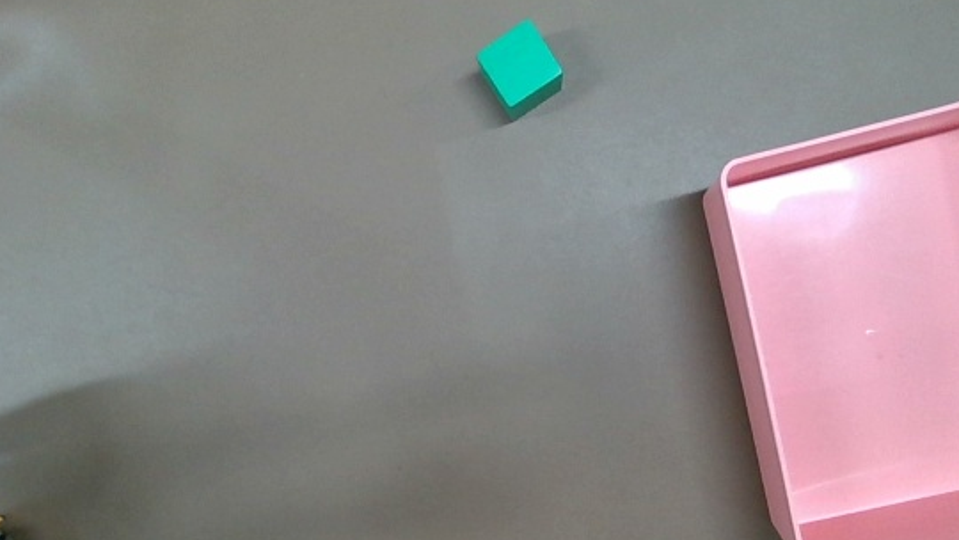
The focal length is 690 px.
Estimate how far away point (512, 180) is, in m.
0.581
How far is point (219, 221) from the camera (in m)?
0.600
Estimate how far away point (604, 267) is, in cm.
58.5
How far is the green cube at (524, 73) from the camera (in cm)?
50.6
